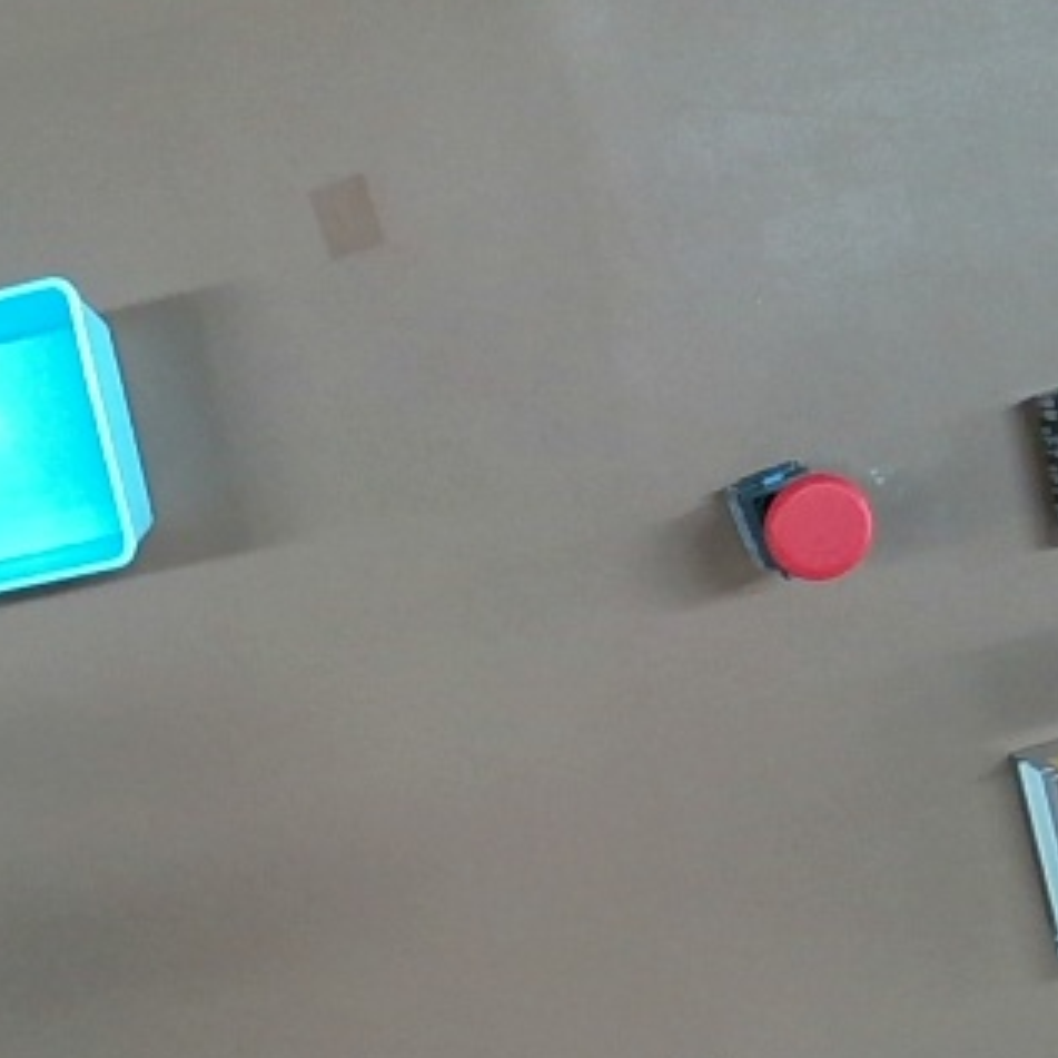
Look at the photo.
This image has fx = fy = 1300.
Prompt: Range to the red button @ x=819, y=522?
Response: That's 46.5 cm.

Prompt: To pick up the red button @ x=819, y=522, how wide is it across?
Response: It's about 3.8 cm across.

